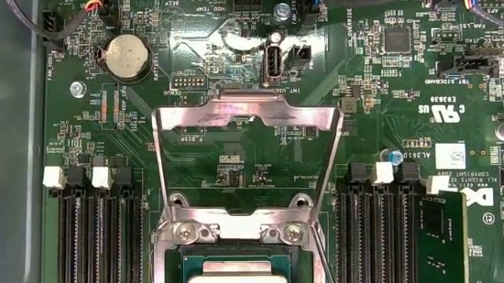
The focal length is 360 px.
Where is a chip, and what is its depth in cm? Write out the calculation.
Pixel: (397, 37)
Endpoints: (384, 40), (410, 40)
Size in pixels = 410 − 384 = 26 px
True size ≈ 1.1 cm
Distance from the camera = focal length × true size / size in pixels = 360 × 1.1 / 26 = 15.2 cm
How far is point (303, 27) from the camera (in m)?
0.166
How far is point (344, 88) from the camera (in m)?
0.164
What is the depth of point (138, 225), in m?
0.163
